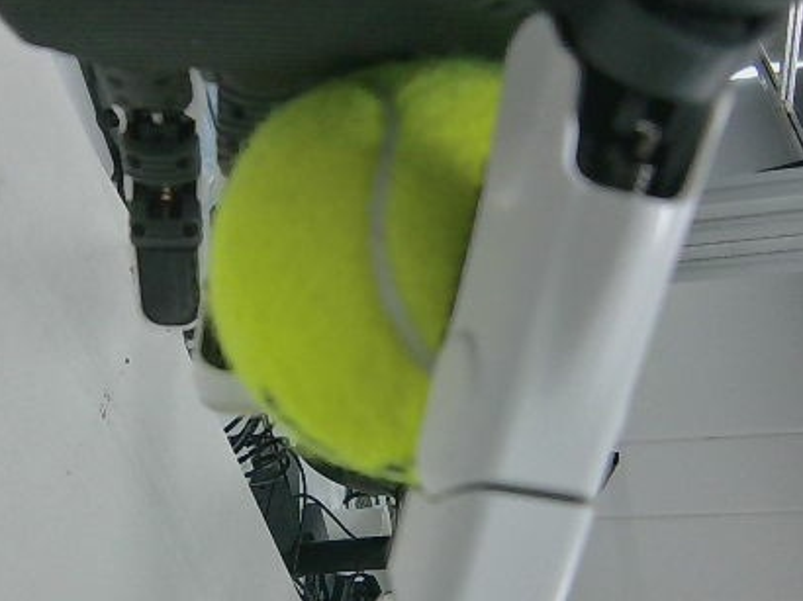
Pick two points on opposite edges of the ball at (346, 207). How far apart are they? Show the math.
Actual span ≈ 4.6 cm
Endpoints: (294, 442), (378, 68)
Span in pixels = √((378 − 294)² + (442 − 68)²) = 383 px
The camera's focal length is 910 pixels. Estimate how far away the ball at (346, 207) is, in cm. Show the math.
Depth = focal length × actual span ÷ span in pixels = 910 × 4.6 ÷ 383 = 10.9 cm
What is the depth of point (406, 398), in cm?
10.4
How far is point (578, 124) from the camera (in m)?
0.079
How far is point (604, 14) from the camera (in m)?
0.075
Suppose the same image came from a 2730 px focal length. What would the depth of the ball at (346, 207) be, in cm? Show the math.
Depth = focal length × actual span ÷ span in pixels = 2730 × 4.6 ÷ 383 = 32.8 cm
